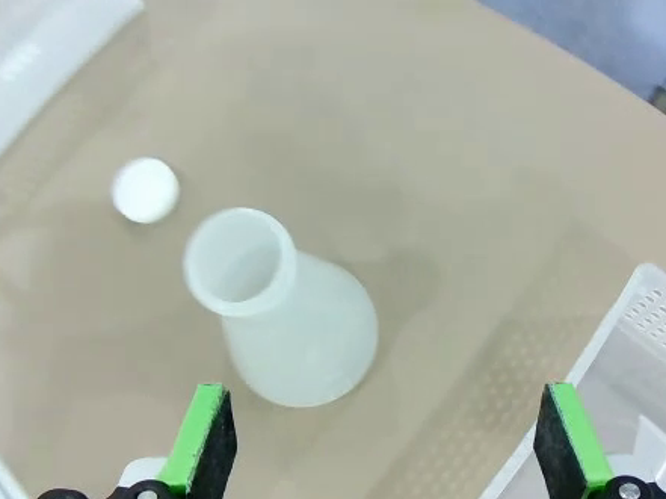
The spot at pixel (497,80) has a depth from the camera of 43 centimetres.
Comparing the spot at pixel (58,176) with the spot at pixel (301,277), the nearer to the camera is the spot at pixel (301,277).
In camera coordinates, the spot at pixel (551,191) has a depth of 40 centimetres.
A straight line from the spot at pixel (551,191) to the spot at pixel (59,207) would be 42 centimetres long.
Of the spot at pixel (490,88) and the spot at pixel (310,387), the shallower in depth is the spot at pixel (310,387).
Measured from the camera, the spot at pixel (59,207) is 45 centimetres away.
